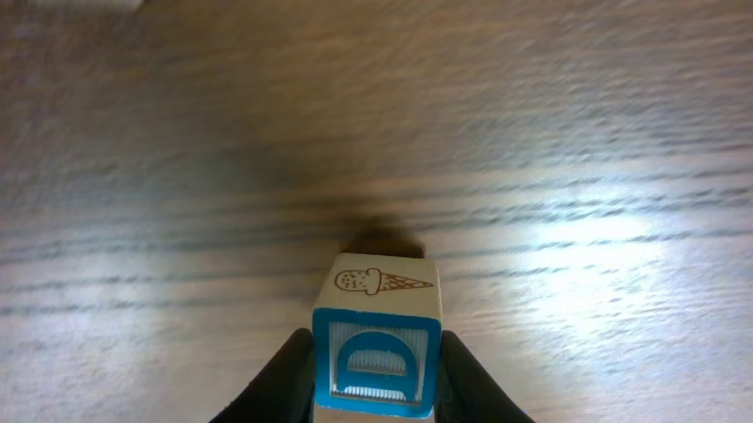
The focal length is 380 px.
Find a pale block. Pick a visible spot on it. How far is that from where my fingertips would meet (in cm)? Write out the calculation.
Where the fingertips would meet: pixel (372, 350), depth ≈ 9.5 cm
Pale block: pixel (378, 310), depth ≈ 8.4 cm
Ahead = object depth - fingertip depth = 8.4 - 9.5 = -1.1 cm
Right of the fingertips ≈ 0.1 cm
Down from the fingertips ≈ -1.3 cm
Total distance = √(ahead² + right² + down²) = √((-1.1)² + 0.1² + (-1.3)²) = 1.7 cm
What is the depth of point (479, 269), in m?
0.119
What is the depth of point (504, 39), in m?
0.091
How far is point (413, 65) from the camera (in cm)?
9.3
